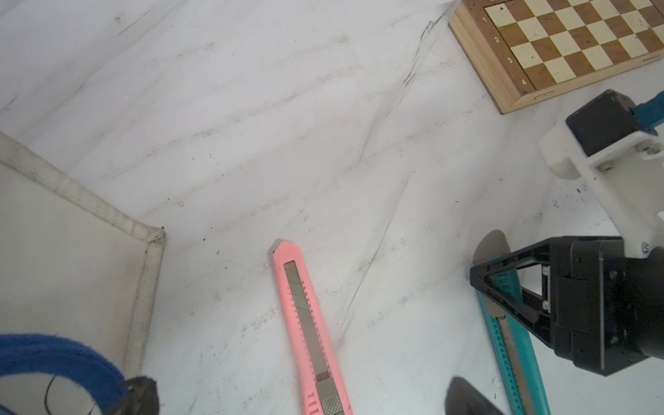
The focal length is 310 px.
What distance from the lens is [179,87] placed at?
0.288m

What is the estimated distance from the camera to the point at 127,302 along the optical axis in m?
0.208

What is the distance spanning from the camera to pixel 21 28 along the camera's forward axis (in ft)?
0.907

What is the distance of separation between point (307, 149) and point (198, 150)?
3.93 inches

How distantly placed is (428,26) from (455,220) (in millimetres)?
213

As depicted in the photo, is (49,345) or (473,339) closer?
(49,345)

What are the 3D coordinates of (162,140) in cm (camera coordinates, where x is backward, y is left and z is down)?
(-26.8, 15.4, -5.6)

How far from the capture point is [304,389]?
21.8 cm

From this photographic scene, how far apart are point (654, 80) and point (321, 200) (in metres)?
0.424

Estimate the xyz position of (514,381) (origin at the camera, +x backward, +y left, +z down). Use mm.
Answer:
(-253, -143, 129)

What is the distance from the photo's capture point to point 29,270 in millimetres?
135

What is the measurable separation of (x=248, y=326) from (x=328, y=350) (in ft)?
0.211

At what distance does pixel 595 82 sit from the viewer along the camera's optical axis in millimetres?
381

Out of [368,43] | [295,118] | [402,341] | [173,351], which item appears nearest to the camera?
[173,351]

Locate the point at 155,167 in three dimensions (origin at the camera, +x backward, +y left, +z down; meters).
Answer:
(-0.259, 0.156, -0.033)

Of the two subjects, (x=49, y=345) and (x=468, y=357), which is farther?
(x=468, y=357)

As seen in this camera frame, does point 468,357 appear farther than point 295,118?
No

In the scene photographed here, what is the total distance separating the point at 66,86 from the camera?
26.7 cm

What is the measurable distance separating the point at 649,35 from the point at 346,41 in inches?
13.16

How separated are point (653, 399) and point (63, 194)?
458mm

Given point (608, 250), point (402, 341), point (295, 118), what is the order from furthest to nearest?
point (295, 118)
point (402, 341)
point (608, 250)

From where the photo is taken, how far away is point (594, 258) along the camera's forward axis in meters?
0.180

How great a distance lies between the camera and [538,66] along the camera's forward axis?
1.099 feet
